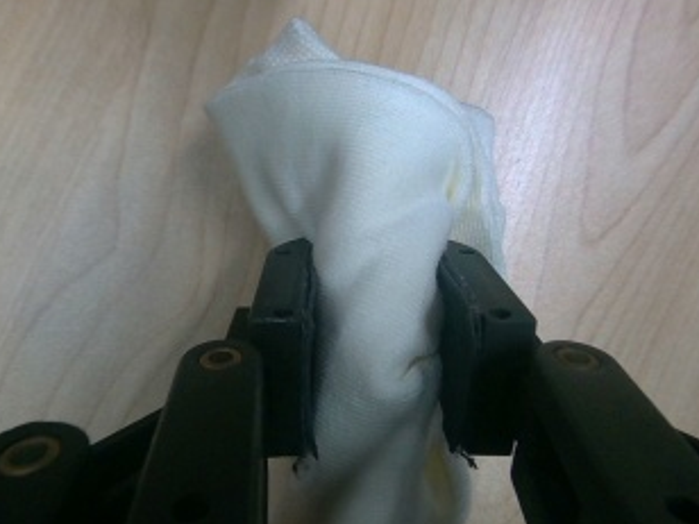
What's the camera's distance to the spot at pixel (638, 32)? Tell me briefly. Measured from the camera, the spot at pixel (638, 32) is 5.5 inches away.
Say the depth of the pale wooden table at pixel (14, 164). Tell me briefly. The depth of the pale wooden table at pixel (14, 164) is 5.0 inches.
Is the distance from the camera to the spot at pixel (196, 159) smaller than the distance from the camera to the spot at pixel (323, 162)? Nope
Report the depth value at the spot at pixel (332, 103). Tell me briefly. The spot at pixel (332, 103) lies at roughly 3.7 inches from the camera.
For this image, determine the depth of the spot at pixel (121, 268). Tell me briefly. The z-distance from the camera to the spot at pixel (121, 268) is 5.1 inches.
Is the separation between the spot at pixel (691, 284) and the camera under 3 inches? Nope
